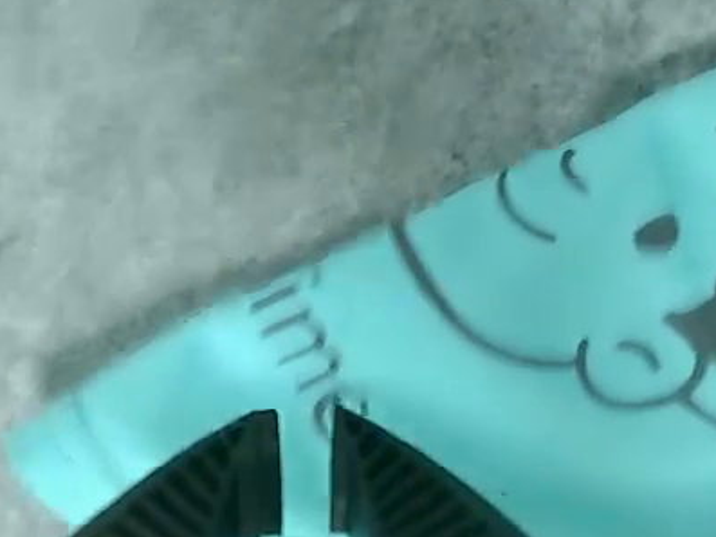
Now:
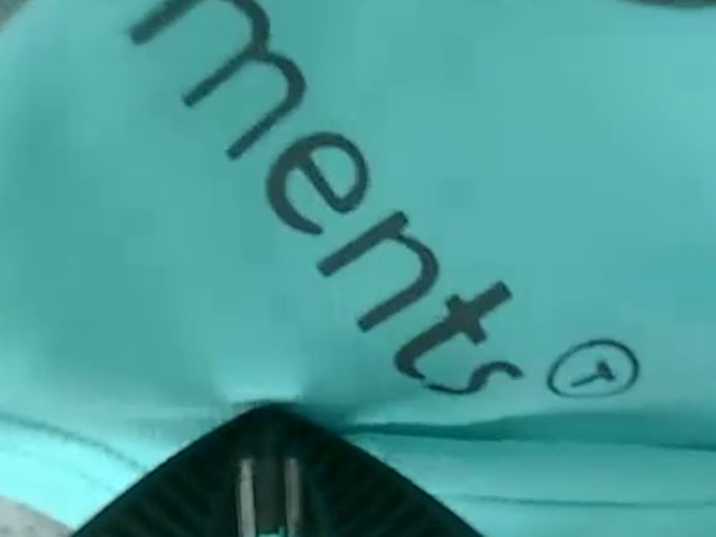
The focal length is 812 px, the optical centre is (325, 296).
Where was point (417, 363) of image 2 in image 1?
out of view
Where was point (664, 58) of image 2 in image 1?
[536, 390]
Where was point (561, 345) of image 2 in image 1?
out of view
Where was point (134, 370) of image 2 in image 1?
hidden
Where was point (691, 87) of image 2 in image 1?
[550, 407]
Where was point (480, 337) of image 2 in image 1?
hidden
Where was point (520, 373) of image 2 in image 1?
out of view
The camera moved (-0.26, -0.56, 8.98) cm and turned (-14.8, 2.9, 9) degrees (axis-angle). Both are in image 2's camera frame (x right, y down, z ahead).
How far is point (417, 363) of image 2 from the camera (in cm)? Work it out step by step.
In image 1: out of view, so can't triangulate
Depth ≈ 11.6 cm
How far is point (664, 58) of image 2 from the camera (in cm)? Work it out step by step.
In image 1: (536, 390)
Lens distortion: small
Corrected for the turn = (536, 390) rotated by (14.8, -2.9, -9) degrees = (490, 149)
Shift in x = 490 - 664 = -174 px
Pixels from centre = 490 - 325 = 165 px
Depth = (focal length * move right - pixels from centre * move ahead) / shift = (812 * (-0.26) - 165 * 8.98) / (-174) = (-211.12 - 1481.7) / (-174) = -1692.82 / (-174) = 9.7 cm
